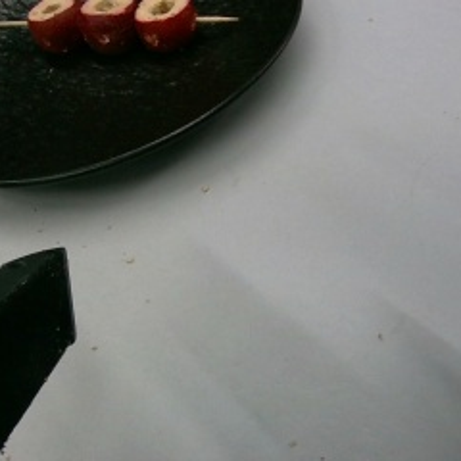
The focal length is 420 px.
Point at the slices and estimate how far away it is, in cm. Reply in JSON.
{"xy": [110, 22], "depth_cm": 19.6}
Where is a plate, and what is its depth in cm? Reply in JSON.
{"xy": [22, 106], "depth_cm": 19.5}
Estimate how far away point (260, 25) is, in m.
0.185
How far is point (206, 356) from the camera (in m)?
0.125
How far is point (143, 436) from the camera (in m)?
0.115
